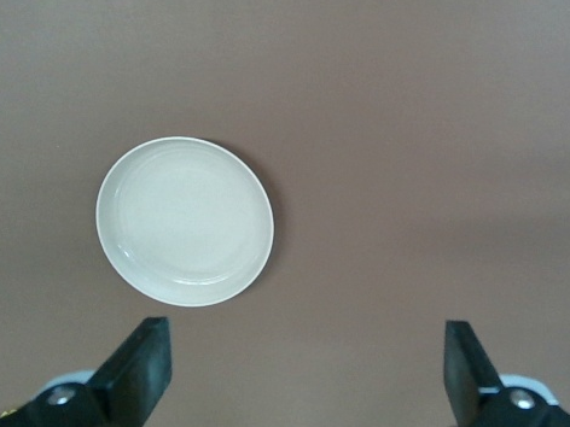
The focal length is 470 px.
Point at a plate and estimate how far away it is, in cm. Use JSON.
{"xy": [185, 222], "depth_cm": 53.7}
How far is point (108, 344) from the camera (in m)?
0.576
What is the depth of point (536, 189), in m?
0.524
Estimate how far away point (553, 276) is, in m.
0.545
